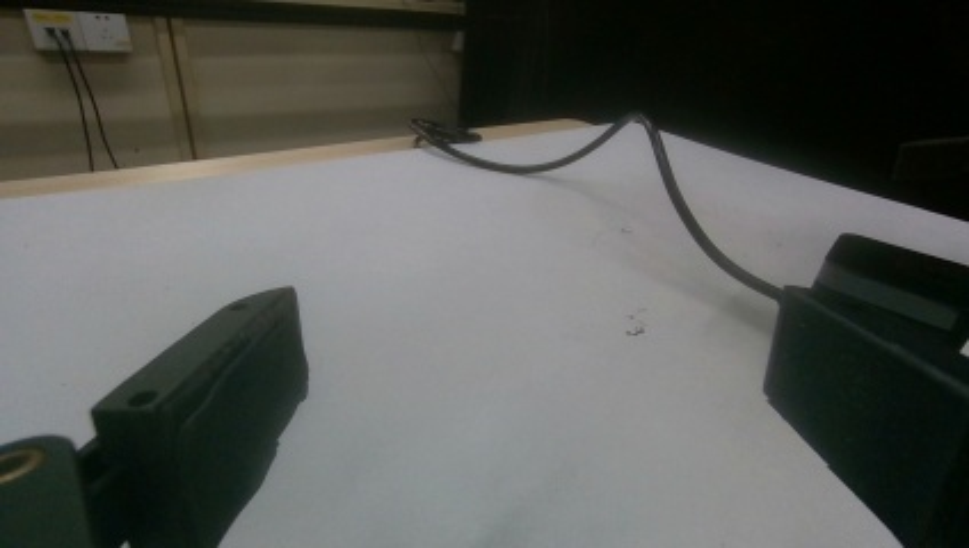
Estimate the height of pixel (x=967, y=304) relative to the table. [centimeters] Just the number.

5.8

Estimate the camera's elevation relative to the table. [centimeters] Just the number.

15.1

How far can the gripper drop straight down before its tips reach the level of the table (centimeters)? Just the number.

8.8

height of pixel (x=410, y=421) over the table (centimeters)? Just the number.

0.0

